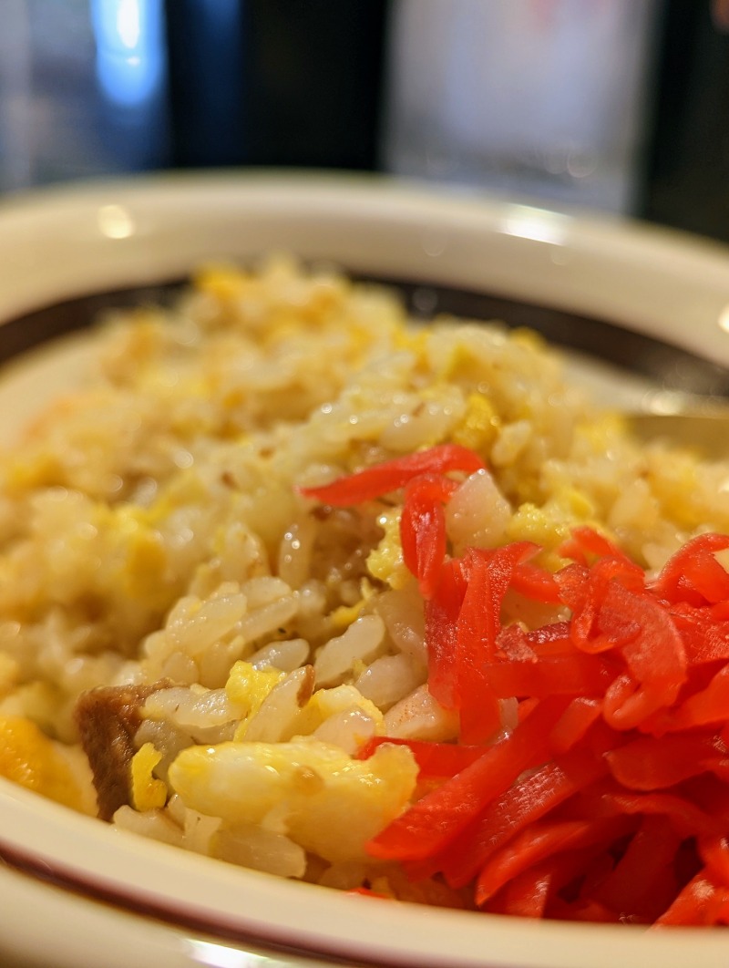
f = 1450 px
Based on this photo, what's the distance between the scrambled egg piece at <299, 790> and the browned meat slice at <111, 738>?
A: 14 mm
B: 26 mm
B
Along the viewing direction, how far away is the scrambled egg piece at <299, 790>?
A: 131 mm
B: 265 mm
A
From the camera, how far is the browned meat slice?
A: 148 mm
B: 95 mm
A
Which of these two is further from the camera: the surface at <502, 683>, the surface at <279, 630>?
A: the surface at <279, 630>
B: the surface at <502, 683>
A
Camera-to-surface at <303, 542> range?
A: 58 mm
B: 99 mm
C: 167 mm
D: 282 mm
C
Find the depth of the surface at <162, 717>.
A: 145 mm
B: 227 mm
A
